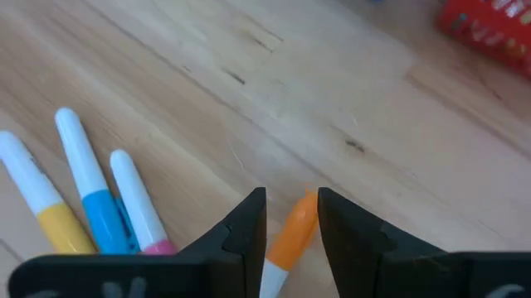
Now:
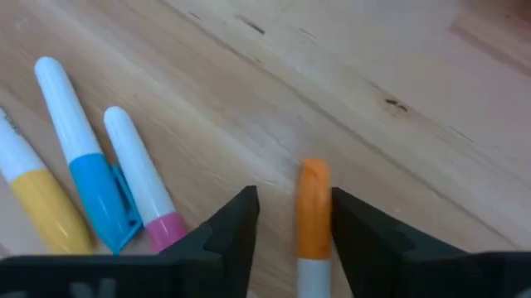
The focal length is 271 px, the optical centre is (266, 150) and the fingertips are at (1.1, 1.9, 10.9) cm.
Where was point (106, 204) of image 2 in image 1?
[111, 233]
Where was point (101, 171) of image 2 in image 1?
[107, 205]
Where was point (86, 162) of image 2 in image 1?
[96, 197]
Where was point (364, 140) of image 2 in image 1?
[327, 175]
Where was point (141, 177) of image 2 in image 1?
[141, 210]
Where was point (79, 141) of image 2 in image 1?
[90, 180]
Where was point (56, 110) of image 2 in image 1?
[72, 153]
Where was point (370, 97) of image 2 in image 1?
[333, 140]
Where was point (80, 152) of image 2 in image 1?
[91, 189]
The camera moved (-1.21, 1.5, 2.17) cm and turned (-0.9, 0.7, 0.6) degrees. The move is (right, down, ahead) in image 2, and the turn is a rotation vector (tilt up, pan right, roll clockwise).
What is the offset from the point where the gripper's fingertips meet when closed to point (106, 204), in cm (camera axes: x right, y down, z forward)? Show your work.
Same point in image 1: (111, 233)
Lens distortion: small
Without the rotation = (111, 233) rotated by (0.9, -0.7, -0.6) degrees = (108, 231)
Parallax in y = 231 - 204 = 27 px
Pixels from centre = 231 - 150 = 81 px
Depth = (focal length * move down - pixels from centre * move ahead) / parallax = (271 * 1.5 - 81 * 2.17) / 27 = (406.5 - 175.77) / 27 = 230.73 / 27 = 8.5 cm
Right of the camera = (x - centre x) * depth / focal length = (106 - 266) * 8.5 / 271 = -5.0 cm
Down from the camera = (y - centre y) * depth / focal length = (204 - 150) * 8.5 / 271 = 1.7 cm
From the fingertips = (right, down, depth) - fingertips = (-5.0, 1.7, 8.5) - (1.1, 1.9, 10.9) = (-6.1, -0.2, -2.4) cm
Between the fingers? no
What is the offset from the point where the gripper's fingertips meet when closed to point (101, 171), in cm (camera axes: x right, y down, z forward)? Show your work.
Same point in image 1: (107, 205)
Lens distortion: small
Without the rotation = (107, 205) rotated by (0.9, -0.7, -0.6) degrees = (104, 203)
Parallax in y = 203 - 171 = 32 px
Pixels from centre = 203 - 150 = 53 px
Depth = (focal length * move down - pixels from centre * move ahead) / parallax = (271 * 1.5 - 53 * 2.17) / 32 = (406.5 - 115.01) / 32 = 291.49 / 32 = 9.1 cm
Right of the camera = (x - centre x) * depth / focal length = (101 - 266) * 9.1 / 271 = -5.5 cm
Down from the camera = (y - centre y) * depth / focal length = (171 - 150) * 9.1 / 271 = 0.7 cm
From the fingertips = (right, down, depth) - fingertips = (-5.5, 0.7, 9.1) - (1.1, 1.9, 10.9) = (-6.6, -1.2, -1.8) cm
Between the fingers? no
